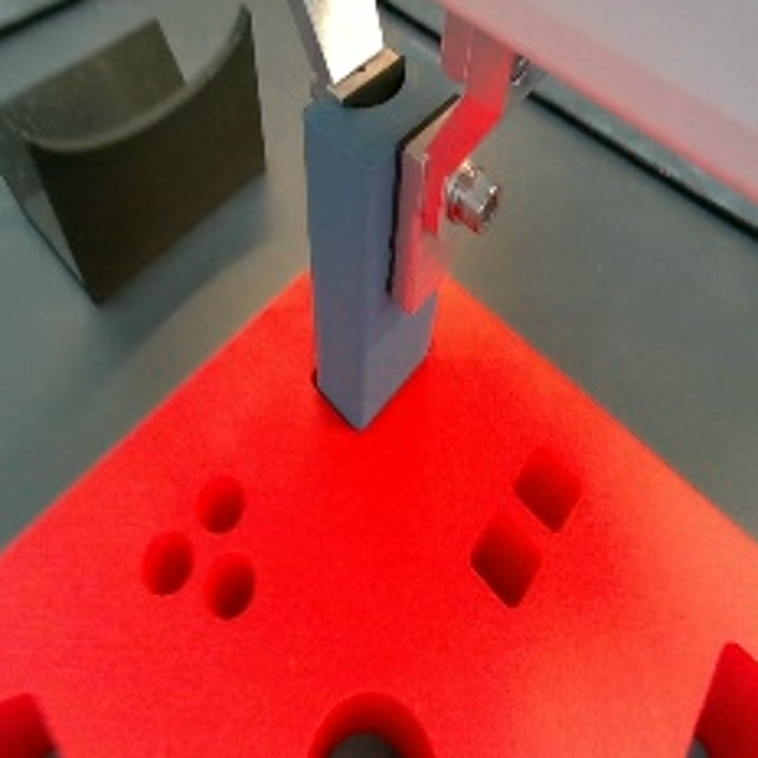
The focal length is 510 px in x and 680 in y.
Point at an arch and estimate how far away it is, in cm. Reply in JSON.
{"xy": [93, 145], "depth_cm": 22.8}
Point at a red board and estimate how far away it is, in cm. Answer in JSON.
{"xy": [145, 455], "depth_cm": 17.0}
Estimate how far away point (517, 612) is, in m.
0.15
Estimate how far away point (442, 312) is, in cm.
20.3
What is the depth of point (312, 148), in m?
0.13
